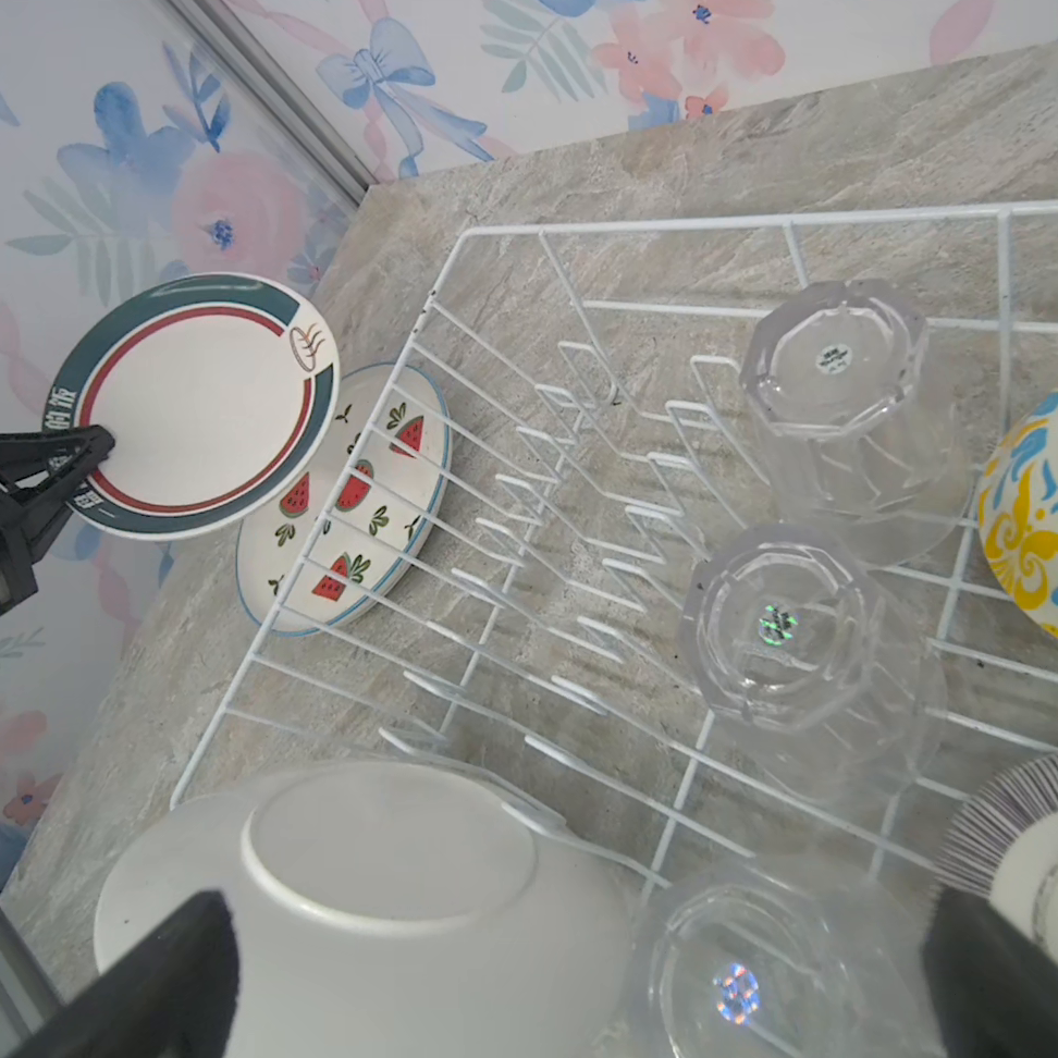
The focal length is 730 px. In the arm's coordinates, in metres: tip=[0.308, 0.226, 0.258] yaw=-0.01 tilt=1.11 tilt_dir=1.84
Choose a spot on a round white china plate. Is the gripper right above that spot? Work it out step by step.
Round white china plate: pixel (372, 530)
Going straight down, the gripper lands at: (822, 974)
Error right in the picture ≈ -0.285 m
Error up in the picture ≈ 0.262 m
Picture right, in the arm's axes = (cos(yaw), sin(yaw)) = (cos(-0.01), sin(-0.01)) = (1.000, -0.010)
Picture up, in the arm's axes = (-sin(yaw), cos(yaw)) = (0.010, 1.000)
Move = error right × picture right + error up × picture up = -0.285 × (1.000, -0.010) + 0.262 × (0.010, 1.000) = (-0.282, 0.265) m
Target = tip + move = (0.308, 0.226) + (-0.282, 0.265) = (0.026, 0.491) m
Distance to move = √((-0.282)² + 0.265²) = 0.387 m
Lined up (within 0.02 m)? 0.387 ≥ 0.02, so no
